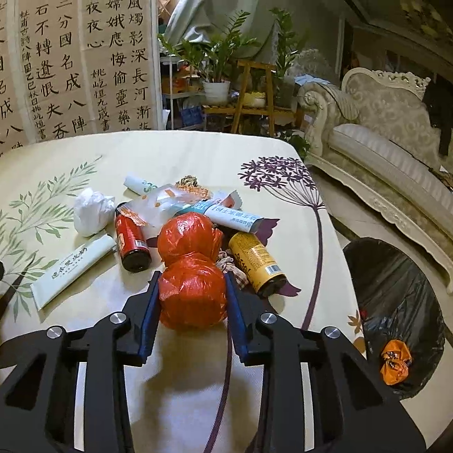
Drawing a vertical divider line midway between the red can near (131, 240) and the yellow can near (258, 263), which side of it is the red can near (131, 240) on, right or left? Left
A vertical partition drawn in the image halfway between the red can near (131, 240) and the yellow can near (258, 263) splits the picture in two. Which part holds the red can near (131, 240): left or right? Left
